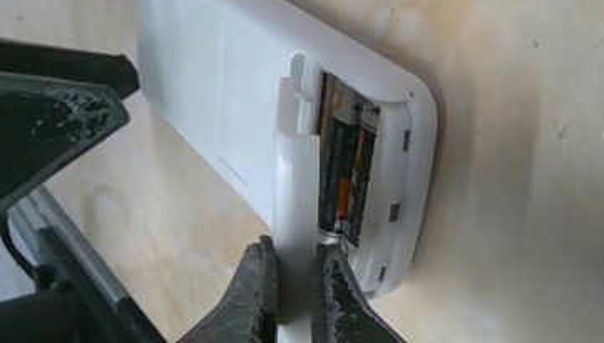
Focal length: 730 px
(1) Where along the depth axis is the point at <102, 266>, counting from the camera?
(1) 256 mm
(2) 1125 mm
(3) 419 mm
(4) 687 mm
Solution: (3)
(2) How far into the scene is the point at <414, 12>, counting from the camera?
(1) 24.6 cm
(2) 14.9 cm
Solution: (2)
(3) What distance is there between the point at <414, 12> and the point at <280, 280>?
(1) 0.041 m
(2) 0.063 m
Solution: (2)
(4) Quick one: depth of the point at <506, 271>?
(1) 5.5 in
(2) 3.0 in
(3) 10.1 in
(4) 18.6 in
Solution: (1)
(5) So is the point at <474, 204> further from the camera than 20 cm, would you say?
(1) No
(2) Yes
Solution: (1)
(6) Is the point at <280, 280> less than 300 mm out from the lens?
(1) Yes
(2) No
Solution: (1)
